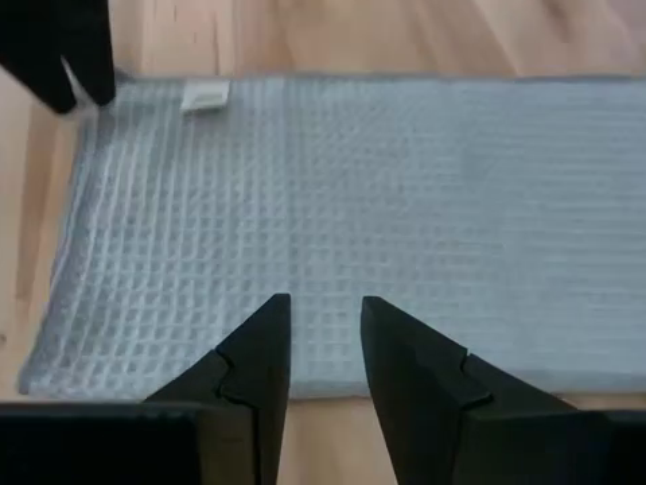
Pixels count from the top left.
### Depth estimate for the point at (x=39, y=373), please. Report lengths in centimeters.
15.8 cm

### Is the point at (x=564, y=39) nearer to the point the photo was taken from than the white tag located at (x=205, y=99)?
nope

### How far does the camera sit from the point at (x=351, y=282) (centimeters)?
19.1 cm

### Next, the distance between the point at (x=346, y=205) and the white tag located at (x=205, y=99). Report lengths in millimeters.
102 mm

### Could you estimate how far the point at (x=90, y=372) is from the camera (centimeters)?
16.0 cm

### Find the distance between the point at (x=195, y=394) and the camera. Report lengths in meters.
0.060 m

